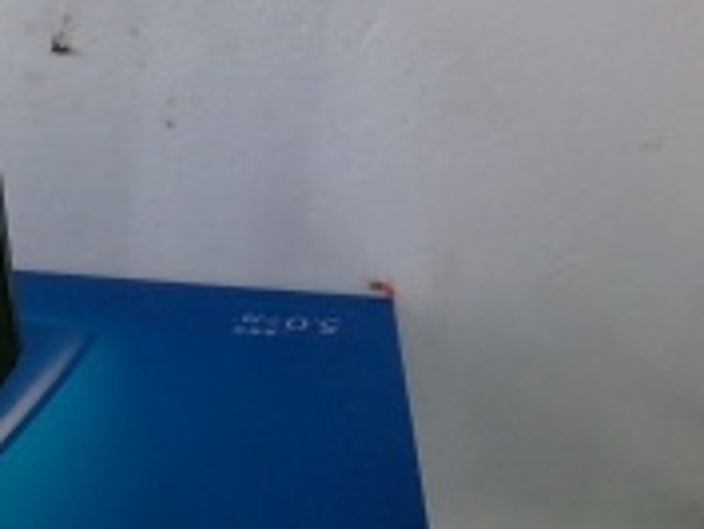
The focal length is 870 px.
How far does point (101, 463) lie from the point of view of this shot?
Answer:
0.198m
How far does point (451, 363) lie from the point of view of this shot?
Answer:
0.317m
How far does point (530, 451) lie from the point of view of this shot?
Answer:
0.330m
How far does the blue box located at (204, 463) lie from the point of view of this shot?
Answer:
0.202m
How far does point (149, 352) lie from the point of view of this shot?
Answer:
0.251m
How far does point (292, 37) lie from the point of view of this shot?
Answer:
0.275m
